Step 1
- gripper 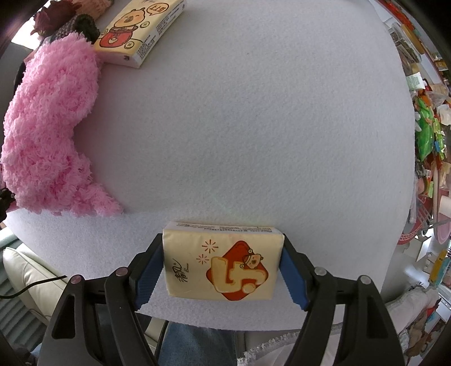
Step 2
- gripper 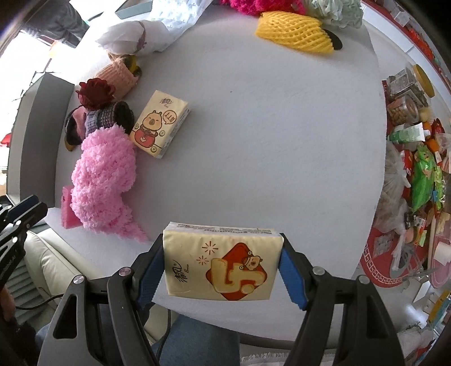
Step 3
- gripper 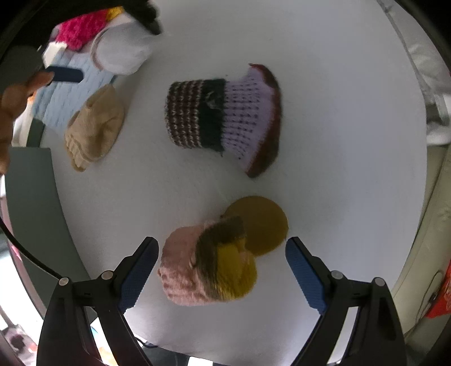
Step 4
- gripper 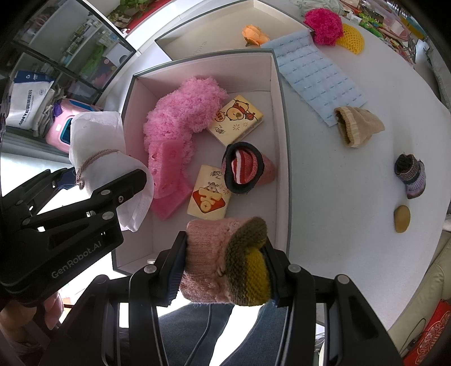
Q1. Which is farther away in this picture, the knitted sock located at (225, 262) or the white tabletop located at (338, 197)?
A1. the white tabletop

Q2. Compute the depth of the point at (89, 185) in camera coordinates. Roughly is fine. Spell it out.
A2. eleven centimetres

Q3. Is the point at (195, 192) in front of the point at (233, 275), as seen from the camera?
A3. no

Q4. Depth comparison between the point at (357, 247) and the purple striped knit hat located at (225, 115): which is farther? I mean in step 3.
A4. the point at (357, 247)

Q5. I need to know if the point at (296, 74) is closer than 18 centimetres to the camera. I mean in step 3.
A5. yes

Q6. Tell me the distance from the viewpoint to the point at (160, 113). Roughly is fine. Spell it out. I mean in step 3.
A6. thirteen centimetres

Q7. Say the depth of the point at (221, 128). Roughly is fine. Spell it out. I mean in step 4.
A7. twenty-three centimetres

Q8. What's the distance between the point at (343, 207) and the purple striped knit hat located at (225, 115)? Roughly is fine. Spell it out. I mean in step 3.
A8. eleven centimetres

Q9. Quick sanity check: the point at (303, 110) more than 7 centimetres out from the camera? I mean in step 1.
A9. yes

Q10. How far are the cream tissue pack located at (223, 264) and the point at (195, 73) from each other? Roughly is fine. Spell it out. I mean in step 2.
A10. twenty-three centimetres

